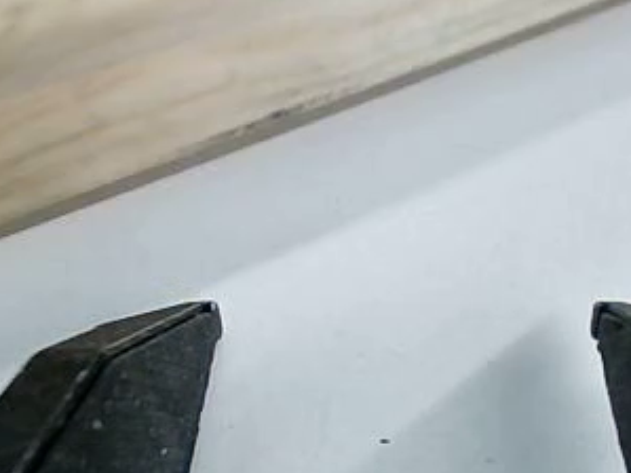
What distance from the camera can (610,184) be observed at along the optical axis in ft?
0.41

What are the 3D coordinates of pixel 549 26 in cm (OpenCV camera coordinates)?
(5.6, -5.1, 15.1)

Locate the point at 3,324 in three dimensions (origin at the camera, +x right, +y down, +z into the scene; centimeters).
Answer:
(-4.9, 1.4, 11.1)

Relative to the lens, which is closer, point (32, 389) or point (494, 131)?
point (32, 389)

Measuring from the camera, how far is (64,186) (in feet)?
0.38

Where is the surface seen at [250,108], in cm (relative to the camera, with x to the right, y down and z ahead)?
(-1.1, -2.3, 12.0)

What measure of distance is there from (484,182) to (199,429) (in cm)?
7.1

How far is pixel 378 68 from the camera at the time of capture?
128mm

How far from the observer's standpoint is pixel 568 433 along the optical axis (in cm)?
9.8

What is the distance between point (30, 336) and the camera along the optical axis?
110 millimetres

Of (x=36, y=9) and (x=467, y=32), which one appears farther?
(x=467, y=32)

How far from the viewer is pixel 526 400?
10.1cm

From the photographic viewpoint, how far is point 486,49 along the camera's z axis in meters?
0.15

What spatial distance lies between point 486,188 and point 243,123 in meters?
0.05

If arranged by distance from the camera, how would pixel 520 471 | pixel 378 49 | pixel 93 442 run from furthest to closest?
pixel 378 49, pixel 520 471, pixel 93 442

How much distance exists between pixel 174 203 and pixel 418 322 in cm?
5.1

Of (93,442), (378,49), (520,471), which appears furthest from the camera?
(378,49)

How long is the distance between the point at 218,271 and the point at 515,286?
5.4cm

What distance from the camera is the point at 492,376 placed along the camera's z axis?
104 mm

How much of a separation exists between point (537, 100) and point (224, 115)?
0.224 feet

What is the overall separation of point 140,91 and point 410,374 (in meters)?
0.06

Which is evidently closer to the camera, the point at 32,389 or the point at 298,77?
the point at 32,389

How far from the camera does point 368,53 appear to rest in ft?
0.41
